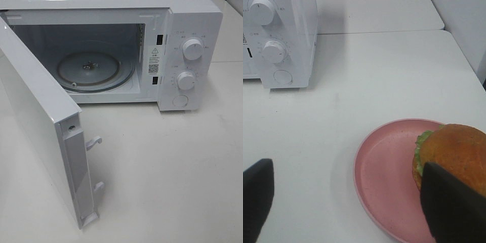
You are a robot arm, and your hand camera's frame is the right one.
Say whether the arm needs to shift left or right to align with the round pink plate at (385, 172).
Right!
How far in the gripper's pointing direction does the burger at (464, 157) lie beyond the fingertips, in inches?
6.2 inches or so.
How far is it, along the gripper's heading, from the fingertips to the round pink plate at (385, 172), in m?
0.232 metres along the approach axis.
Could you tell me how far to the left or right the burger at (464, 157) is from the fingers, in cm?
That's 13.7 centimetres right.
